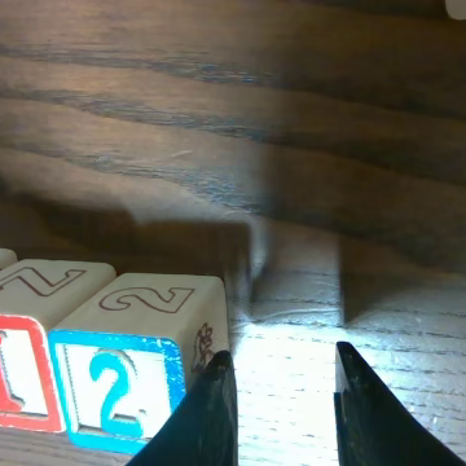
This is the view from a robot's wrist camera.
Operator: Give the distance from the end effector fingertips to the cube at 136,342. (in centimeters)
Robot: 3.2 centimetres
